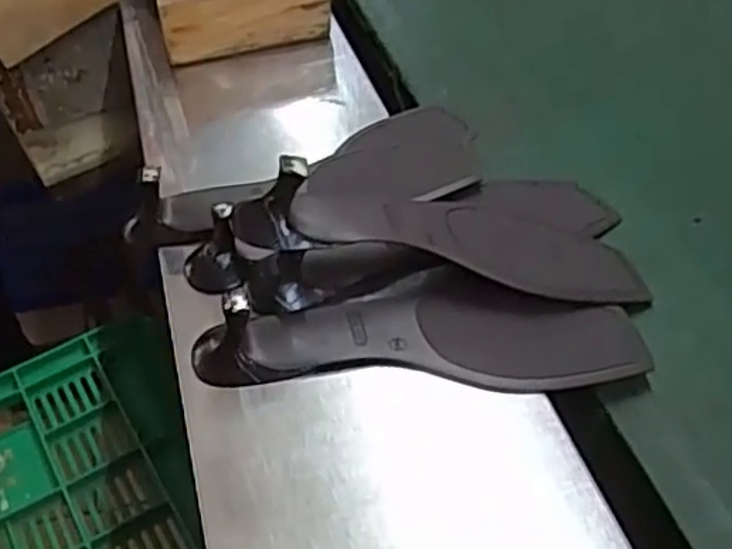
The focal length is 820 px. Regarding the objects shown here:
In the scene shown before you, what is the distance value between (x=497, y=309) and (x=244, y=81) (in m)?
0.334

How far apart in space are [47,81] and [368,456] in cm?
64.2

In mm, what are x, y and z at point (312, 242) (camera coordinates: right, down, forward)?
(-33, -19, 489)

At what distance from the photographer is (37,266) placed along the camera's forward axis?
5.239ft

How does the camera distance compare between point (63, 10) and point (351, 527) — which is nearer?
point (351, 527)

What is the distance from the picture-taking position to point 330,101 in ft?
2.277

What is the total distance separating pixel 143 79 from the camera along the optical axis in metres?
0.887

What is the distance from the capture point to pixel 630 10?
0.919 meters

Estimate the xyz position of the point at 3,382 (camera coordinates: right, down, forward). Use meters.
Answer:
(-0.350, 0.105, 0.745)

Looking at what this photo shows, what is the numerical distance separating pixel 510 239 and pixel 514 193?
0.209 feet

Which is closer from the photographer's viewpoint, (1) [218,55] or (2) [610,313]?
(2) [610,313]

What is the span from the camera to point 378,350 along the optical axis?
0.485 meters

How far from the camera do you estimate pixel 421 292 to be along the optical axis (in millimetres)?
524

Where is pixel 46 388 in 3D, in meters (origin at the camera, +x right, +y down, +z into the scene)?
(-0.314, 0.112, 0.761)

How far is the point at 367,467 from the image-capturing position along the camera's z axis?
433mm

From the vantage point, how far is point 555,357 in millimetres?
483

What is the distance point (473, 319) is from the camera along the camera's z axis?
1.655 feet

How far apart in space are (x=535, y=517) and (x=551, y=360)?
0.327 feet

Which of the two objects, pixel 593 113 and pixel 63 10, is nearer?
pixel 63 10

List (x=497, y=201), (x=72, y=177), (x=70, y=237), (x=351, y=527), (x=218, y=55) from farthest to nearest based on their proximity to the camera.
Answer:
(x=70, y=237)
(x=72, y=177)
(x=218, y=55)
(x=497, y=201)
(x=351, y=527)

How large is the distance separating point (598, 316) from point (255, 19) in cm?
40.1

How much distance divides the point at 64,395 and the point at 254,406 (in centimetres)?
38.0

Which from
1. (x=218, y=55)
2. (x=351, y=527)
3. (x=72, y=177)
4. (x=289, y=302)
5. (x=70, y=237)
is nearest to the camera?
(x=351, y=527)
